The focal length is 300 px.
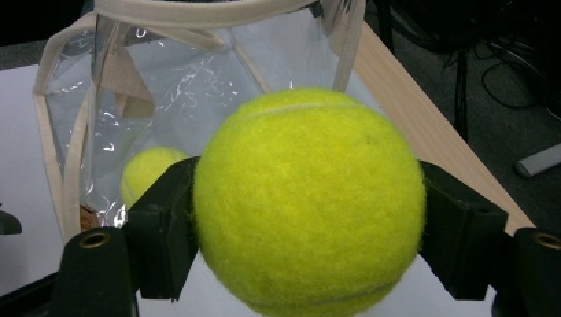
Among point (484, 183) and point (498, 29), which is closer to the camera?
point (484, 183)

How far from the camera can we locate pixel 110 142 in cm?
31.2

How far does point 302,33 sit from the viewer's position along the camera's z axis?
1.393 ft

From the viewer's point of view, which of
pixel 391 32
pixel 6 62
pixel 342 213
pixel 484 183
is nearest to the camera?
pixel 342 213

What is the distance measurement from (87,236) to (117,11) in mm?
105

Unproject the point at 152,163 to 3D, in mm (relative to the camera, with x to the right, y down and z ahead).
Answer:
(-104, 4, 241)

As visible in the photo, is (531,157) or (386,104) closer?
(386,104)

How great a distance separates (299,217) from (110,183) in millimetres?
287

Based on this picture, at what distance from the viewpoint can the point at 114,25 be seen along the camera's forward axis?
19.9cm

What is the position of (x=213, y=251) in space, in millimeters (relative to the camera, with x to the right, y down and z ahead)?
(-17, 23, 73)

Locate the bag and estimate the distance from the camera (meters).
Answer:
(192, 83), 0.366 meters

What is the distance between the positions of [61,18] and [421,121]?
1.281 metres

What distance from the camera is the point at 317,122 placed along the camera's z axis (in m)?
0.071

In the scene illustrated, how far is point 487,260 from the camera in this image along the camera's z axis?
6.9 cm

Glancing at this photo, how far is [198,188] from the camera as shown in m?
0.078

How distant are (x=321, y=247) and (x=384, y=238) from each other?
0.049ft

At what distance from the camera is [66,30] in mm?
227

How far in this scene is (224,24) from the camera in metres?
0.123
